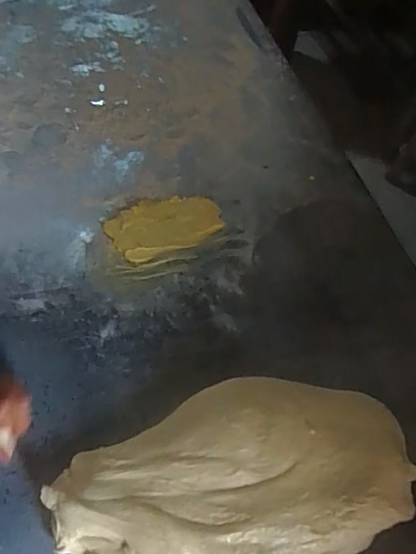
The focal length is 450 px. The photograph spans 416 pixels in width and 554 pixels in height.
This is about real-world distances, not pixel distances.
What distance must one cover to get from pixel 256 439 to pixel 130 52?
2.136ft

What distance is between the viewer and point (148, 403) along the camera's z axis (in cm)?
48.7

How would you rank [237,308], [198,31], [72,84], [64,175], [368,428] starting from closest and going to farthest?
[368,428]
[237,308]
[64,175]
[72,84]
[198,31]

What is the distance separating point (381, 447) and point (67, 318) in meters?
0.354

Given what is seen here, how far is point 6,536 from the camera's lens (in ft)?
1.337

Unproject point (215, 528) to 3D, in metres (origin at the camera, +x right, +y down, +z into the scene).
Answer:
(0.004, 0.221, 0.404)

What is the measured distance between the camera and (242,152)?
2.209 ft

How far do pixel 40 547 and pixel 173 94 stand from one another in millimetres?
630

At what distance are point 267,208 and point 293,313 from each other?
164mm

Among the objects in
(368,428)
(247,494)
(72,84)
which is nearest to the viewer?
(247,494)

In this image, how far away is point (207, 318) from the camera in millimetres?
537

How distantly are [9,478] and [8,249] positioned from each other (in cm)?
26.0

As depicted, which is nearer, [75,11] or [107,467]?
[107,467]

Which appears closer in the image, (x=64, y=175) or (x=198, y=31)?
(x=64, y=175)

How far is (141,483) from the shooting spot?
0.416 m

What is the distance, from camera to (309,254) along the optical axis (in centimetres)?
60.8

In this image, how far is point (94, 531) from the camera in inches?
15.60

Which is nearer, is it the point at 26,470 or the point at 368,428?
the point at 26,470

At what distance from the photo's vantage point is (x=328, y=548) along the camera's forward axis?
424 mm

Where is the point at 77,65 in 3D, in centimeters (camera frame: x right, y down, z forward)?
(-21.7, -34.9, 71.2)

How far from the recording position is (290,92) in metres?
0.748

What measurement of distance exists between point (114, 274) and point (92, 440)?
0.188 meters

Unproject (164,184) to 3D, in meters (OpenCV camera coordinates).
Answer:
(-0.064, -0.130, 0.615)
